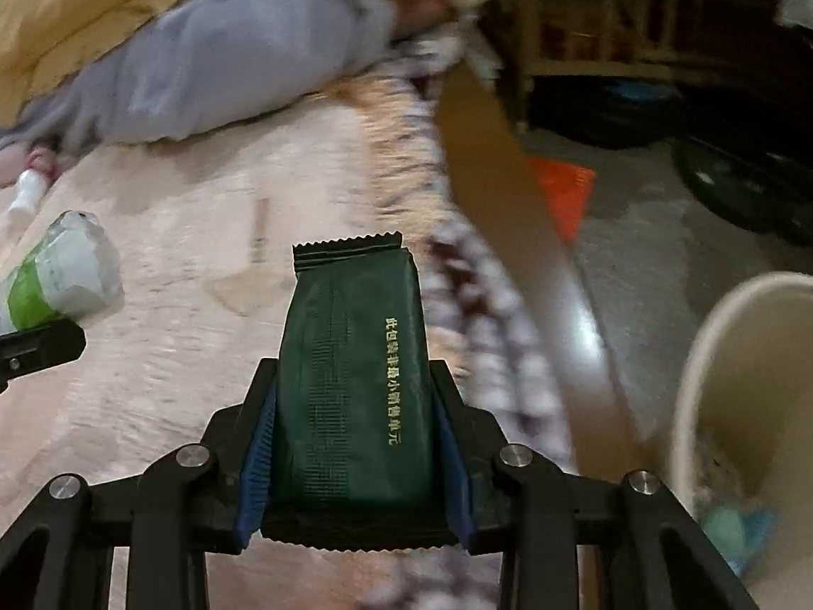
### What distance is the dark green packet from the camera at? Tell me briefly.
The depth is 93 millimetres.

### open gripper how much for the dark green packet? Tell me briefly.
I'd estimate 36 millimetres.

